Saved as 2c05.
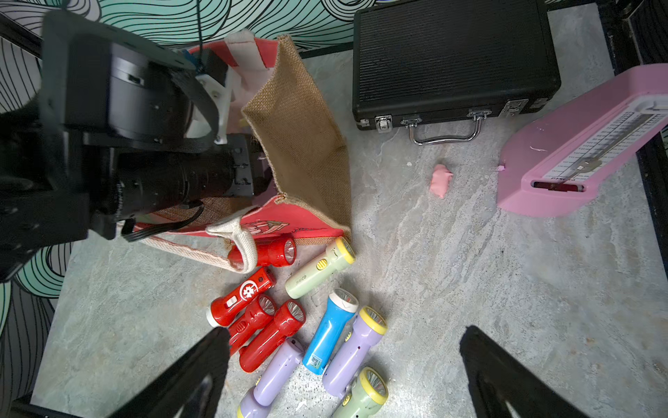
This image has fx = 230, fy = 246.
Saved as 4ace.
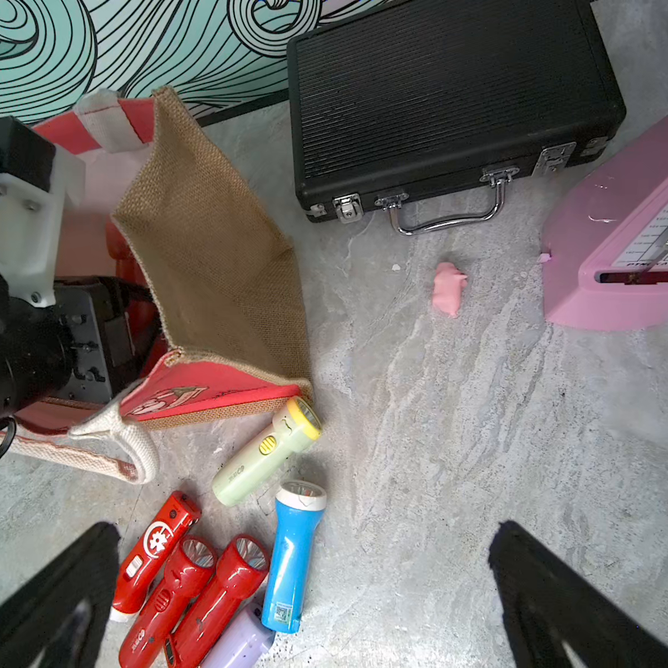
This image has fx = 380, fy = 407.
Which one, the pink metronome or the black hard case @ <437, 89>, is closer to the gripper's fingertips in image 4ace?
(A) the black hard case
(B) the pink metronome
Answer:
(B)
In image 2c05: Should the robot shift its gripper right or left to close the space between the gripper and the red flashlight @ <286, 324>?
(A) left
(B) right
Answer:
(A)
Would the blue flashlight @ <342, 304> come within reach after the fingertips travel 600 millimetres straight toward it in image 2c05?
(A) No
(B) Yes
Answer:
(B)
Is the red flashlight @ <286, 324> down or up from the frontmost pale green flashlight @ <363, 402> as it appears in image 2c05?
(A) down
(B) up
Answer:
(B)
